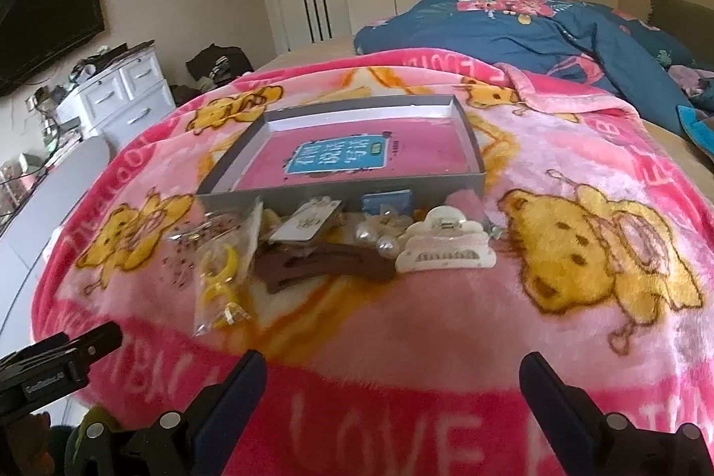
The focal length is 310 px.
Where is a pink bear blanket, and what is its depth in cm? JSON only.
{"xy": [391, 435], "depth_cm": 16.0}
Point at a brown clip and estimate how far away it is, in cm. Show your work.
Location: (279, 270)
Edge pixels: (255, 272), (385, 258)
Apparent size = sqrt((385 - 255)**2 + (272 - 258)**2) = 131 px
Physical size ~ 10.1 cm
Distance from the camera = focal length * physical size / apparent size = 310 * 10.1 / 131 = 23.9 cm
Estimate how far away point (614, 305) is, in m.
0.197
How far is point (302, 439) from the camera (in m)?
0.162
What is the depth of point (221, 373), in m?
0.187
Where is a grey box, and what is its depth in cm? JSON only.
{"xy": [431, 190], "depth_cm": 27.2}
